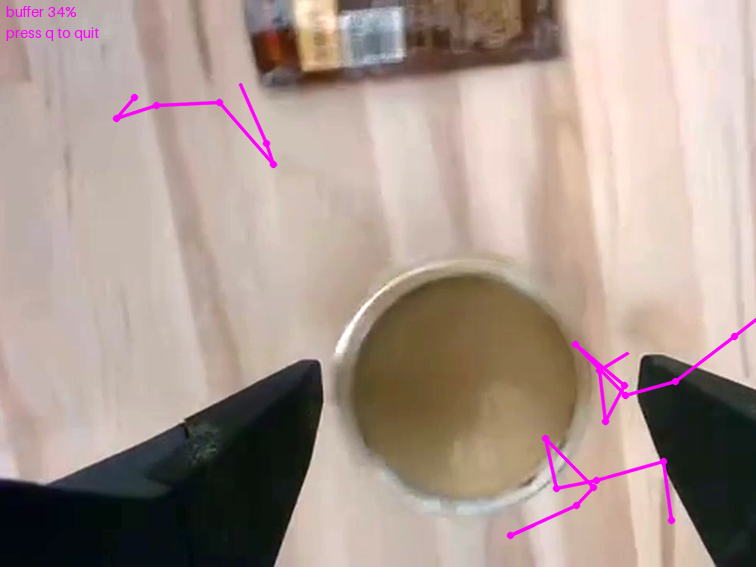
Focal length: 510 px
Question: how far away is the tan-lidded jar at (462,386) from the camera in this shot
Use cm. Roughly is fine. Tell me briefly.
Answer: About 11 centimeters.

